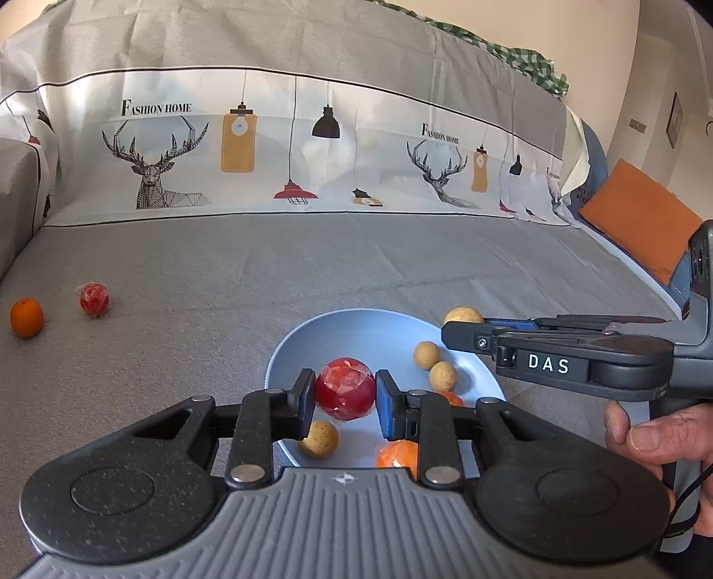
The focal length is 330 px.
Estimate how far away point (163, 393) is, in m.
0.22
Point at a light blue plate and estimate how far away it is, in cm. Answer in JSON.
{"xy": [382, 338], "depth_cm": 32.0}
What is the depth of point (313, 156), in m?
0.60
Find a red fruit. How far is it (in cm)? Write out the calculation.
Pixel: (345, 389)
Endpoints: (345, 357), (345, 421)
Apparent size = 421 − 357 = 64 px
True size ≈ 2.8 cm
Depth = focal length × true size / apparent size = 330 × 2.8 / 64 = 14.4 cm
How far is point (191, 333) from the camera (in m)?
0.28
